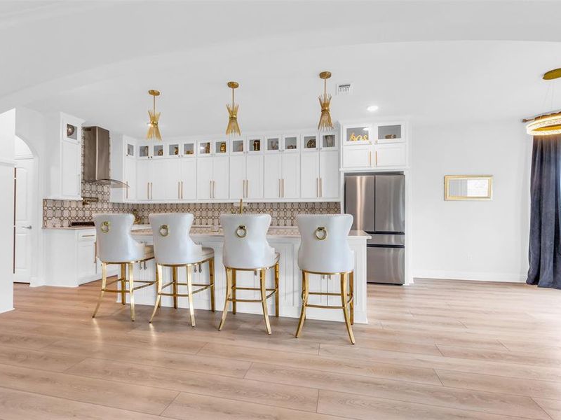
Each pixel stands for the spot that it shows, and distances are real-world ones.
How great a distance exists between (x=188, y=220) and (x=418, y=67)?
8.90ft

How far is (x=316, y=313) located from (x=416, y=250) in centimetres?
292

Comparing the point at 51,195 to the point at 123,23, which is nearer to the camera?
the point at 123,23

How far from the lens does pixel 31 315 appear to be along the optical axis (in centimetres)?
304

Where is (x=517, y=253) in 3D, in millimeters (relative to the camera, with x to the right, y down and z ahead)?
(3721, 677, 4946)

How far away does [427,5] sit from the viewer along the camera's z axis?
1563 mm

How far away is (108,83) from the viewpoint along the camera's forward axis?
130 inches

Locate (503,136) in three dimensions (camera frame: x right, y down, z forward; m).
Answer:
(3.53, -1.17, 4.97)

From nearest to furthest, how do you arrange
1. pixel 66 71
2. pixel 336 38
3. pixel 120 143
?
pixel 336 38 < pixel 66 71 < pixel 120 143

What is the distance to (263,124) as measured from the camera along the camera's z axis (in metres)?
4.99

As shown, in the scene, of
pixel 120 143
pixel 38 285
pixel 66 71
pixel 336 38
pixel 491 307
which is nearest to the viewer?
pixel 336 38

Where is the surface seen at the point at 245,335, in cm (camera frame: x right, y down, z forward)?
(-31, 110, 264)

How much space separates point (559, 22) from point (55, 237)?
561 centimetres

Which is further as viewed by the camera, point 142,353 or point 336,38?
point 142,353

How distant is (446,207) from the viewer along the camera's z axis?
5153mm

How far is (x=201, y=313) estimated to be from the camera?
318 cm

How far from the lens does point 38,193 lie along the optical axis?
4299mm

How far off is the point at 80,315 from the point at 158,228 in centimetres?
135

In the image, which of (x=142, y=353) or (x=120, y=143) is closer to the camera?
(x=142, y=353)

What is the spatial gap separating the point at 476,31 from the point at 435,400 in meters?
2.06

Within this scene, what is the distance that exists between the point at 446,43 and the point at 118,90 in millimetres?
3449

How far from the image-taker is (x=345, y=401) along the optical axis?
1.73 m

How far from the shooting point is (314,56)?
9.21 feet
